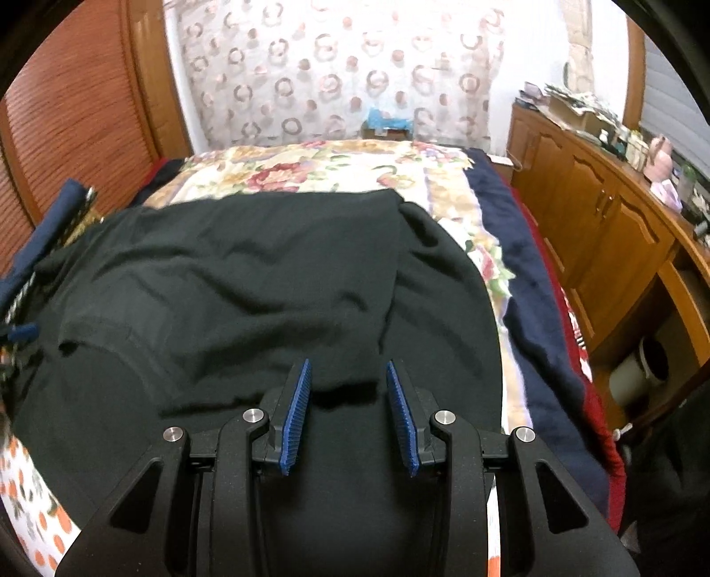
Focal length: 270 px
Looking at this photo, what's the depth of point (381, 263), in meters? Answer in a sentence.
Seen from the camera, point (381, 263) lies at a depth of 0.174 metres.

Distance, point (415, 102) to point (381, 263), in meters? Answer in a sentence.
Between point (415, 102) and point (381, 263), the distance is 1.872 metres.

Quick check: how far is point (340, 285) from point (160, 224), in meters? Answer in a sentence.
distance from point (340, 285) to point (160, 224) is roughly 0.240 metres

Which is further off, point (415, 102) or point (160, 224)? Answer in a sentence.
Comparing how far point (415, 102) and point (160, 224) are from the camera, the farther is point (415, 102).

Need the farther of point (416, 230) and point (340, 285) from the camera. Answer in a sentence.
Of point (416, 230) and point (340, 285), the one sitting further away is point (416, 230).

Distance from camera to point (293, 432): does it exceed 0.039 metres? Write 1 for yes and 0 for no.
1

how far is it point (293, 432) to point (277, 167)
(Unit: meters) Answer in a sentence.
The direct distance between point (293, 432) and point (277, 167) works out to 1.159 metres.

